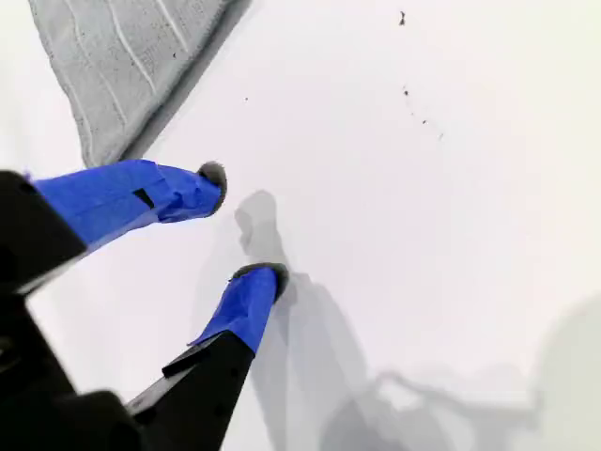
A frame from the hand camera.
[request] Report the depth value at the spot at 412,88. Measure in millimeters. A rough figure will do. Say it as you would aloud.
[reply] one hundred twenty-four millimetres
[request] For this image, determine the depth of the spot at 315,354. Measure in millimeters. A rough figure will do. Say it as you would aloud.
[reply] one hundred forty-six millimetres
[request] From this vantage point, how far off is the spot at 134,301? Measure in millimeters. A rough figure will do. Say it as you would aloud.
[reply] two hundred two millimetres
